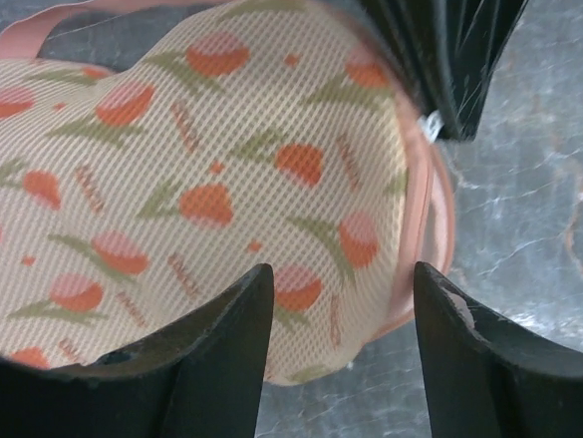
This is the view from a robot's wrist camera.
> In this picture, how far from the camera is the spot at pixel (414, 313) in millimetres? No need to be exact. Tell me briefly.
Somewhere near 158 millimetres.
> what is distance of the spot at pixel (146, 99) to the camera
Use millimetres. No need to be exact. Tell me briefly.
About 196 millimetres from the camera.
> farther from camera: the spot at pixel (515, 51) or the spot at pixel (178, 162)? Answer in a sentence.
The spot at pixel (515, 51) is deeper.
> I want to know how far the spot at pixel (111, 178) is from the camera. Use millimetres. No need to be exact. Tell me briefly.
Close to 200 millimetres.
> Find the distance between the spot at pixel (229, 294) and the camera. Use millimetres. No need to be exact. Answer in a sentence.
The spot at pixel (229, 294) sits about 115 millimetres away.
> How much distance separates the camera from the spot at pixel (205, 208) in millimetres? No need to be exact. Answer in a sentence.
It's 191 millimetres away.
